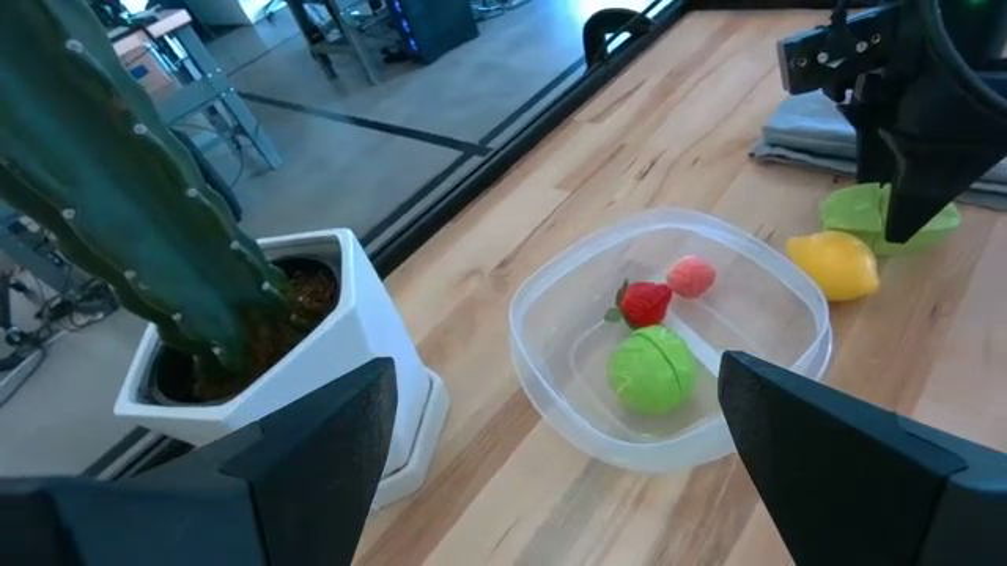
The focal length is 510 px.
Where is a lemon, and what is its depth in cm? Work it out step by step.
Position in the image: (829, 253)
Opposite edges: (826, 232), (840, 301)
Apparent size = sqrt((840 - 826)**2 + (301 - 232)**2) = 70 px
Actual size ~ 4.5 cm
Depth = focal length * actual size / apparent size = 510 * 4.5 / 70 = 32.8 cm
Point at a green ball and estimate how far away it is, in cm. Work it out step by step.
Position in the image: (652, 363)
Opposite edges: (652, 326), (652, 414)
Apparent size = 414 - 326 = 88 px
Actual size ~ 5.2 cm
Depth = focal length * actual size / apparent size = 510 * 5.2 / 88 = 30.1 cm
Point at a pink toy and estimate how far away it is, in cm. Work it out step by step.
Position in the image: (689, 274)
Opposite edges: (676, 262), (705, 291)
Apparent size = sqrt((705 - 676)**2 + (291 - 262)**2) = 41 px
Actual size ~ 2.8 cm
Depth = focal length * actual size / apparent size = 510 * 2.8 / 41 = 34.8 cm
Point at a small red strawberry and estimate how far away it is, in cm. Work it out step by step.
Position in the image: (641, 297)
Opposite edges: (616, 305), (667, 305)
Apparent size = 667 - 616 = 51 px
Actual size ~ 3.4 cm
Depth = focal length * actual size / apparent size = 510 * 3.4 / 51 = 34.0 cm
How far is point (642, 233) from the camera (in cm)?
37.5
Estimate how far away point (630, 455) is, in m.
0.26
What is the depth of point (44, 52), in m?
0.17
